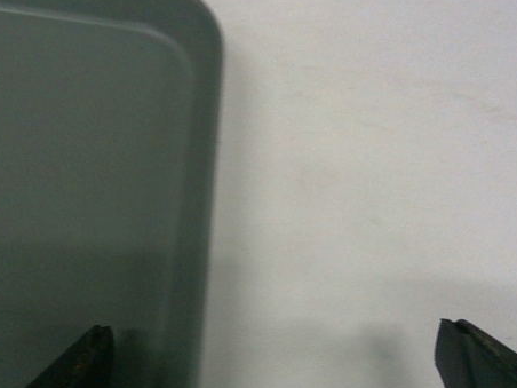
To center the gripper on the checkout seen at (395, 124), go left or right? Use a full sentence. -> The checkout seen at (395, 124) is positioned to the gripper's right.
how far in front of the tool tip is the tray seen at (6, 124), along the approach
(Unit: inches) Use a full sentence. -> Looking down the gripper's axis, the fingertips are behind the tray seen at (6, 124) by 2.1 in.
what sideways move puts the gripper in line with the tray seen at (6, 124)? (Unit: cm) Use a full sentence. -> Lining my fingers up with the tray seen at (6, 124) takes a sideways move of 7.5 cm to the left.
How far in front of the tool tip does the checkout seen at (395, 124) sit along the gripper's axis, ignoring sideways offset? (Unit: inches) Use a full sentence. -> Ignoring sideways offset, the checkout seen at (395, 124) is ahead of the fingertips along the tool axis by 3.2 in.
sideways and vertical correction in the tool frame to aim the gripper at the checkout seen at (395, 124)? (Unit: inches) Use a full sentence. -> Aligning the claw with the checkout seen at (395, 124) in gripper coordinates takes 1.8 in to the right and 1.0 in up.
